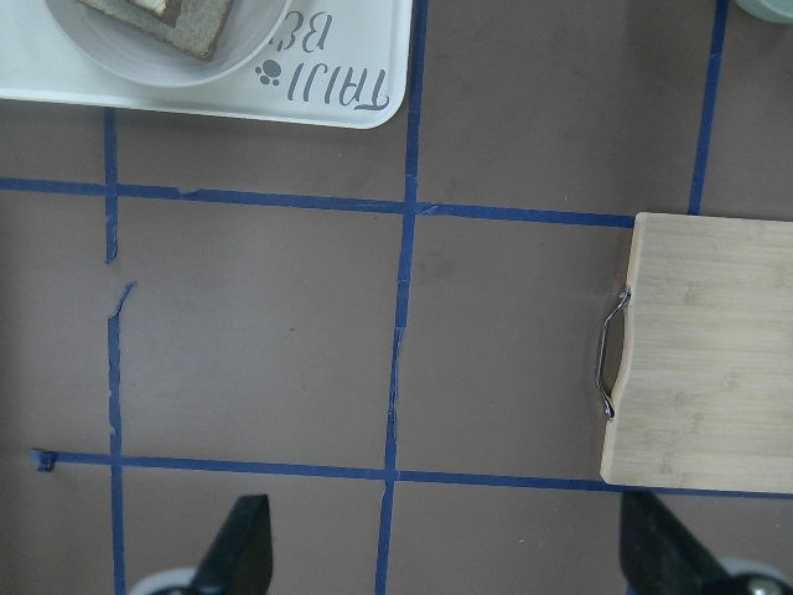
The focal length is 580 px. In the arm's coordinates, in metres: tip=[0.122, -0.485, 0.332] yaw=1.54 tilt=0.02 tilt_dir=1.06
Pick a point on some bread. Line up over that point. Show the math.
Bread: at (196, 30)
Spot straight below the gripper: (408, 319)
Error right in the picture: about -0.154 m
Error up in the picture: about 0.224 m
Picture right, in the arm's axes = (cos(yaw), sin(yaw)) = (cos(1.54), sin(1.54)) = (0.031, 1.000)
Picture up, in the arm's axes = (-sin(yaw), cos(yaw)) = (-1.000, 0.031)
Move = error right * picture right + error up * picture up = -0.154 * (0.031, 1.000) + 0.224 * (-1.000, 0.031) = (-0.229, -0.147) m
Goal = tip + move = (0.122, -0.485) + (-0.229, -0.147) = (-0.107, -0.632) m
Distance to move = sqrt((-0.229)^2 + (-0.147)^2) = 0.272 m
Lined up before moving (within 0.02 m)? 0.272 >= 0.02, so no
